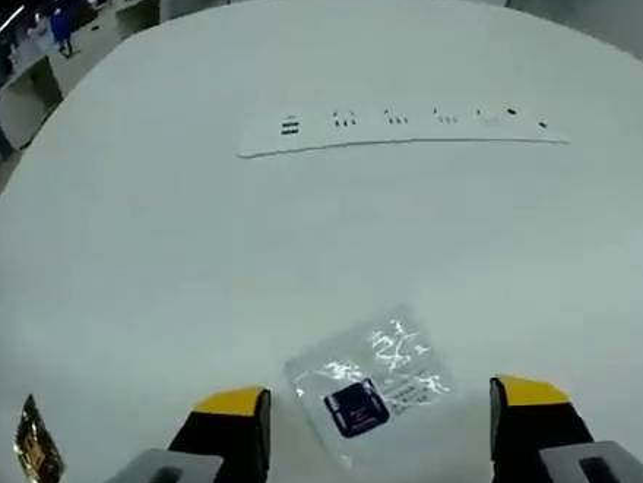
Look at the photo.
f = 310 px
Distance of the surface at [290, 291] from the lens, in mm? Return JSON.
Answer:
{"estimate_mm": 161}
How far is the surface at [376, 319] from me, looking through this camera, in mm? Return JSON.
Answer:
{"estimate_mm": 148}
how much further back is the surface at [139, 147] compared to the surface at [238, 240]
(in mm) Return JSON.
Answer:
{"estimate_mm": 72}
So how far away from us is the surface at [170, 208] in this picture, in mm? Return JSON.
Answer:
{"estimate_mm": 204}
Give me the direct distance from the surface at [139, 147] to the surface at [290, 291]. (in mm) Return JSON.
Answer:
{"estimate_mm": 222}
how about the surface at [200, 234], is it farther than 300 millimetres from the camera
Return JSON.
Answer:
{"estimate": false}
